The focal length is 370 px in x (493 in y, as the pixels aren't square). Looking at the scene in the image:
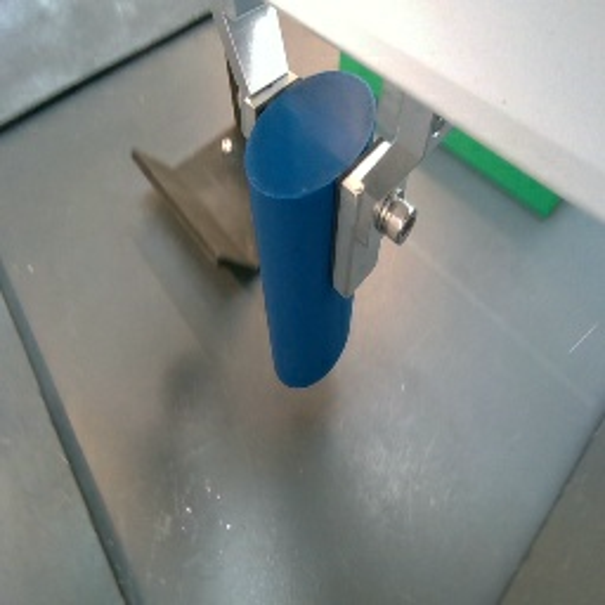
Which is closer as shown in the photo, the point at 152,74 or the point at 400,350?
the point at 400,350

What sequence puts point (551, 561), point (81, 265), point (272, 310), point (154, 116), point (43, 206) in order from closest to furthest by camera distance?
point (272, 310) < point (551, 561) < point (81, 265) < point (43, 206) < point (154, 116)

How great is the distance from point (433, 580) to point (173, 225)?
0.259 m

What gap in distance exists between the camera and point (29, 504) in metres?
0.186

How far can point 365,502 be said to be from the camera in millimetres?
204

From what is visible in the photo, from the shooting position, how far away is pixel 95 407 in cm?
23.7

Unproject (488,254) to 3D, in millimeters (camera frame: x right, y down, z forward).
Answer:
(145, -27, 276)

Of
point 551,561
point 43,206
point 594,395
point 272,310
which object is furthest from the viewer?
point 43,206

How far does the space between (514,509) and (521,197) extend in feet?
0.619

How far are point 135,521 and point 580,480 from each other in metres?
0.241

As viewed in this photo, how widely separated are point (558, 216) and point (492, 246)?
6.2cm

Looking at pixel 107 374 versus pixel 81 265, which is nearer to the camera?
pixel 107 374

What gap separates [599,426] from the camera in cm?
21.5

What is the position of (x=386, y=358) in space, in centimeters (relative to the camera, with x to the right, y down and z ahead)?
(6.0, 2.7, 24.3)

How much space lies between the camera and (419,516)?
200 mm

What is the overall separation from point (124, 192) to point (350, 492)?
26.8cm

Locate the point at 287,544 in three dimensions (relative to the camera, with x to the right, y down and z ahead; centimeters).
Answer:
(-0.5, 9.8, 19.7)

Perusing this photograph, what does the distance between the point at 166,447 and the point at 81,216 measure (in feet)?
0.613

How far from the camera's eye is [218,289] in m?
0.274

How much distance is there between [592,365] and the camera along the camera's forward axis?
23.3 centimetres

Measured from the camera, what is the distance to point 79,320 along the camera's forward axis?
0.268 meters

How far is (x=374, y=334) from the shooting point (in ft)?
0.823
